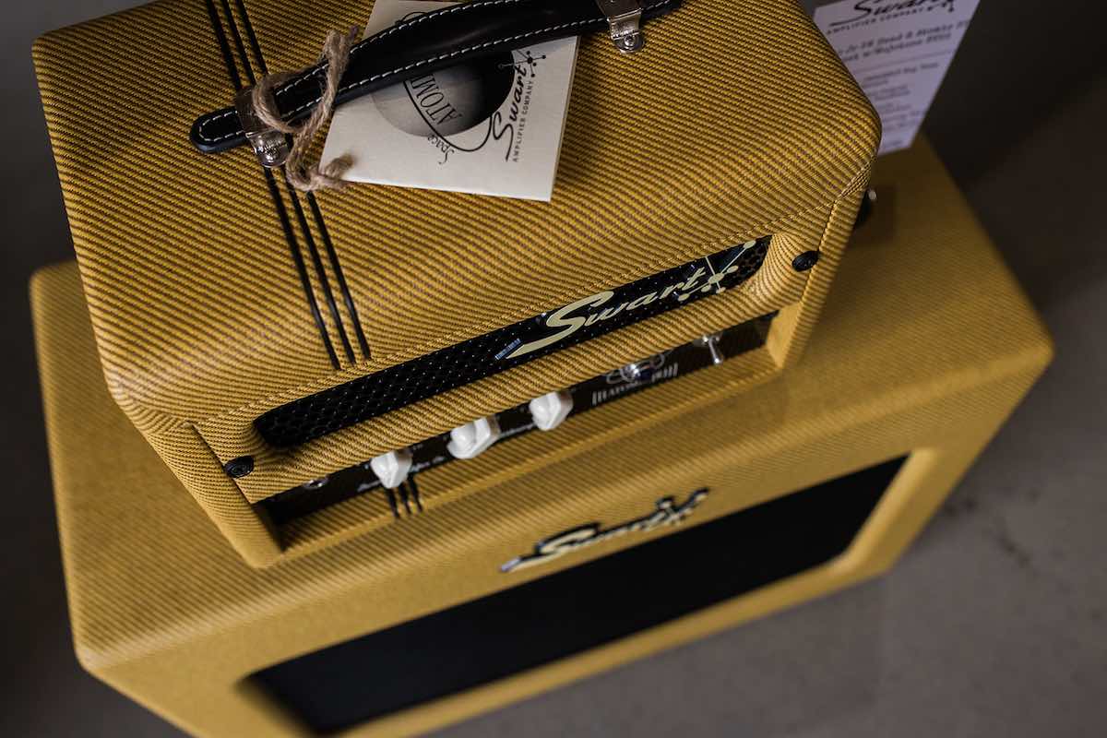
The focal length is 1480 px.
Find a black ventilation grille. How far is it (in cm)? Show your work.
Location: (505, 348)
Edge pixels: (262, 436), (767, 250)
Apparent size = sqrt((767 - 262)^2 + (436 - 250)^2) = 538 px
True size ≈ 28.0 cm
Distance = focal length * true size / apparent size = 1480 * 28.0 / 538 = 77.0 cm
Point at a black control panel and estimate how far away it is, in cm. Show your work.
Location: (519, 421)
Edge pixels: (271, 517), (771, 319)
Apparent size = sqrt((771 - 271)^2 + (517 - 319)^2) = 538 px
True size ≈ 32.0 cm
Distance = focal length * true size / apparent size = 1480 * 32.0 / 538 = 88.0 cm
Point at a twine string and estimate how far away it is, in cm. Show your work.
Location: (314, 122)
Edge pixels: (301, 190), (330, 31)
Apparent size = sqrt((330 - 301)^2 + (190 - 31)^2) = 162 px
True size ≈ 7.7 cm
Distance = focal length * true size / apparent size = 1480 * 7.7 / 162 = 70.3 cm
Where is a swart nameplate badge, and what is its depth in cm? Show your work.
Location: (605, 534)
Edge pixels: (499, 567), (705, 497)
Apparent size = sqrt((705 - 499)^2 + (567 - 497)^2) = 218 px
True size ≈ 14.6 cm
Distance = focal length * true size / apparent size = 1480 * 14.6 / 218 = 99.1 cm
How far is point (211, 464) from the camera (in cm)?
74.8
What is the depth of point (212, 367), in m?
0.684
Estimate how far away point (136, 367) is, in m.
0.678
